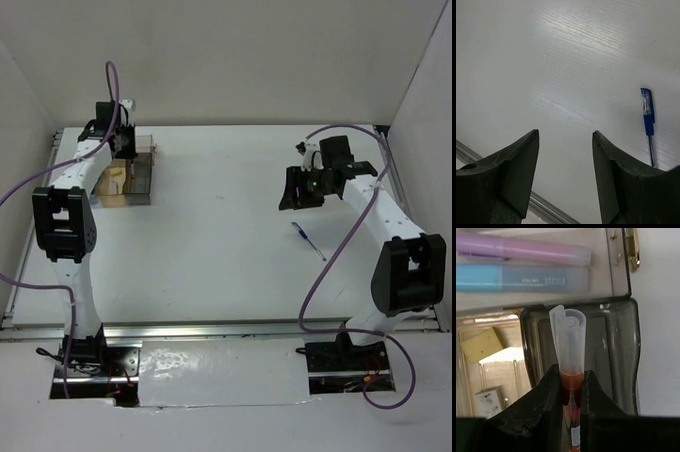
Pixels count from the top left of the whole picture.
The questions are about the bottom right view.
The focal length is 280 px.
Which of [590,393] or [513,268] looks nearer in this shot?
[590,393]

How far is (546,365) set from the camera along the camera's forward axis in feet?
0.831

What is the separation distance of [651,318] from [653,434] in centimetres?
22.9

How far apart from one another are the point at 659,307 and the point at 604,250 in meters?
0.071

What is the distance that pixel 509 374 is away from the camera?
0.257 metres

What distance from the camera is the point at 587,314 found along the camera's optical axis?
250 mm

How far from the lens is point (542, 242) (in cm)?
23.3

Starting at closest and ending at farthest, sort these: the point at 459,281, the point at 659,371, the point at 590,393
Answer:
the point at 590,393, the point at 459,281, the point at 659,371

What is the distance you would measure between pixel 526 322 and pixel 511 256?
7.5cm

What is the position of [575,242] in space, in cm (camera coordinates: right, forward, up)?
(0.6, 24.5, 8.7)

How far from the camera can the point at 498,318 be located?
0.249 metres

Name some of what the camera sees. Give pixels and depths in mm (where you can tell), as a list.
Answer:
- clear organiser (620, 242)
- red-orange pen (568, 337)
- pink marker (521, 248): 228 mm
- pale-blue bar (519, 278): 233 mm

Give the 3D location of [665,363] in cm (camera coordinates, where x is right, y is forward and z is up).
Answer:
(9.2, 25.2, -2.2)

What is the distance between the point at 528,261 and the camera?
237 millimetres

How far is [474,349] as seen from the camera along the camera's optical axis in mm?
241

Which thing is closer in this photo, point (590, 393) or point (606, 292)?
point (590, 393)

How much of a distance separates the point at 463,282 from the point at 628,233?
13.9 centimetres

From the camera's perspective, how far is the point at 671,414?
25.5cm
